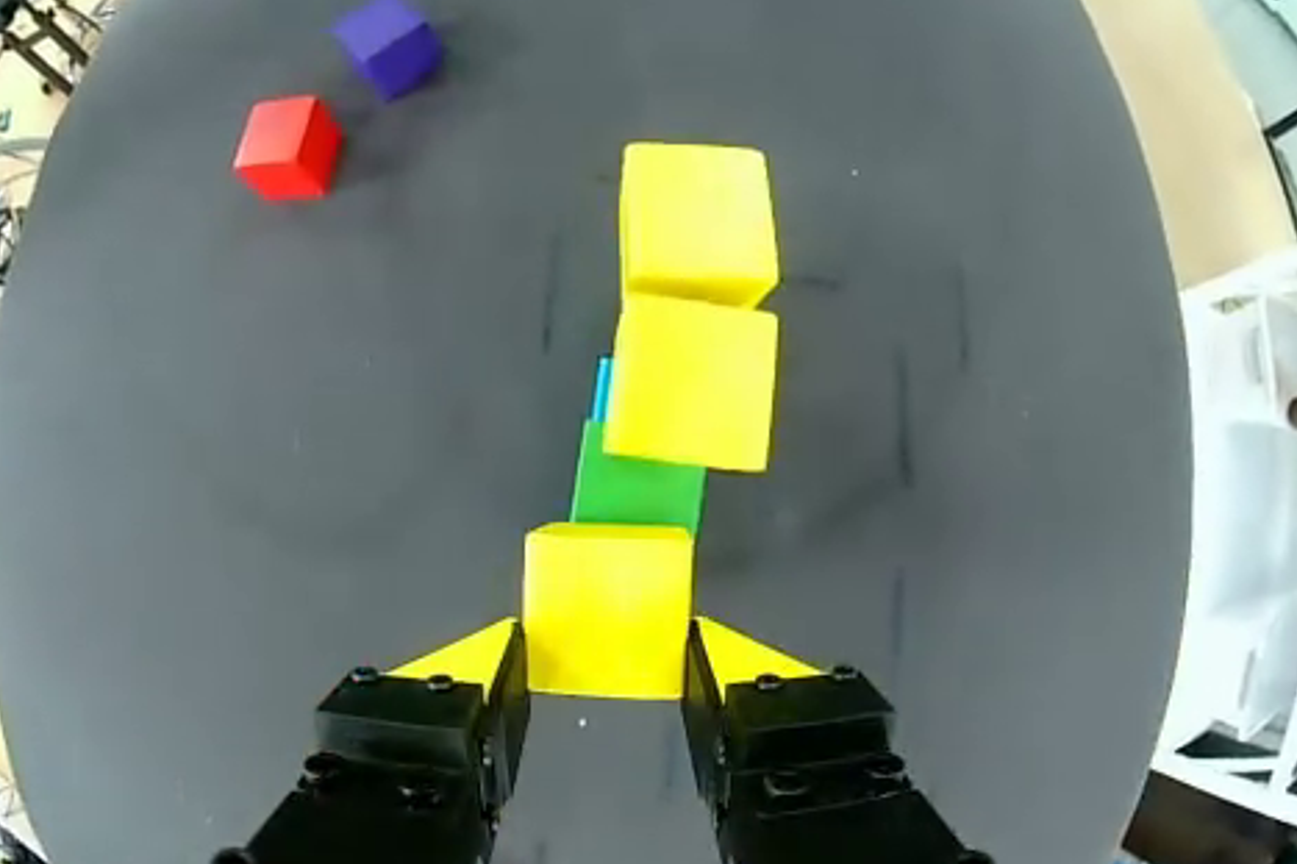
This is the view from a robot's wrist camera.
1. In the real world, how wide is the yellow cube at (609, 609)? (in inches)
1.1 in
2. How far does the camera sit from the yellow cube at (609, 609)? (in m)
0.095 m
